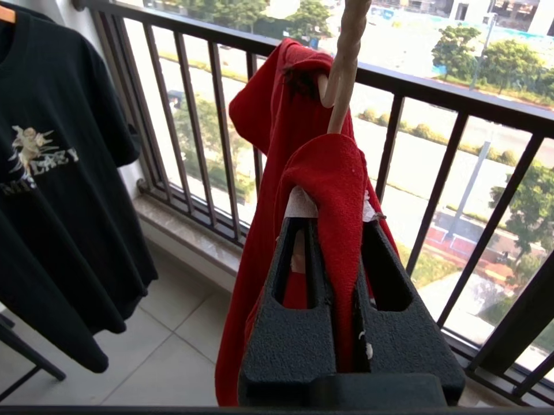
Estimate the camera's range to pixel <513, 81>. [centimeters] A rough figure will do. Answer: 60
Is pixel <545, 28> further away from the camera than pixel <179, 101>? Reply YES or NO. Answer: NO
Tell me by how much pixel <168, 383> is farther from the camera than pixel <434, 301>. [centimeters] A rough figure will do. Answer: 35
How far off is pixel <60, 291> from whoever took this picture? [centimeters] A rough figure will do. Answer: 77
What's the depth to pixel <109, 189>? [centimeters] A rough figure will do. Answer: 86
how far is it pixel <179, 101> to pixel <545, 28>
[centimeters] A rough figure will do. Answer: 108
